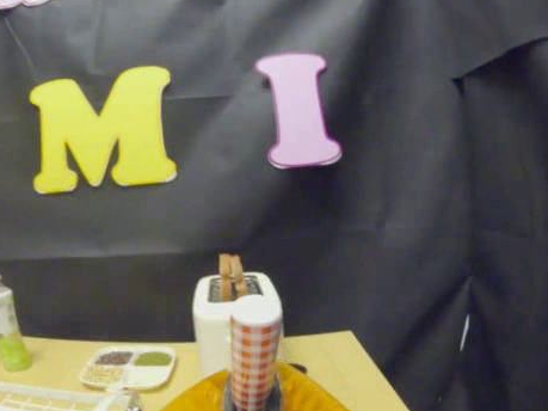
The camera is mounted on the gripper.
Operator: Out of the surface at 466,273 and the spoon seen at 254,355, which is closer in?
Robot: spoon seen at 254,355
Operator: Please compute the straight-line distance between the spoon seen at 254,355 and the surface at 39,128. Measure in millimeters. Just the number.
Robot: 931
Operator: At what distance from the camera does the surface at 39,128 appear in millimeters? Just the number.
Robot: 793
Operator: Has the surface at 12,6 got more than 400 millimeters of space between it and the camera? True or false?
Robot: True
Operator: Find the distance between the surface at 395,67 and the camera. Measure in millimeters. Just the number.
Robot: 912
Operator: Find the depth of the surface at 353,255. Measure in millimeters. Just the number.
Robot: 902
